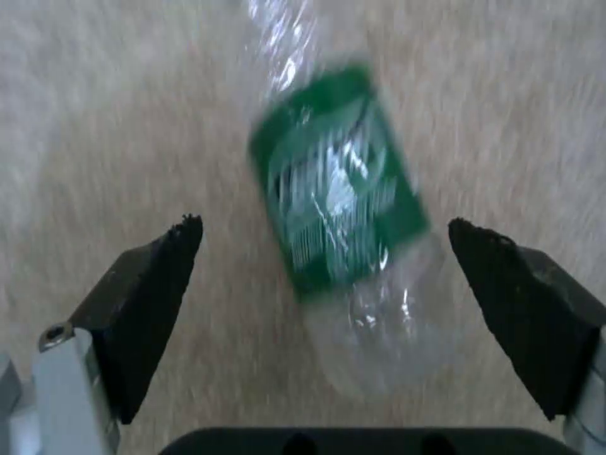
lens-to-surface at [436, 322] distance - 6 inches.
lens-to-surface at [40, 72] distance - 6 inches.
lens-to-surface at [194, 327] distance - 6 inches.
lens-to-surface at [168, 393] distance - 5 inches.
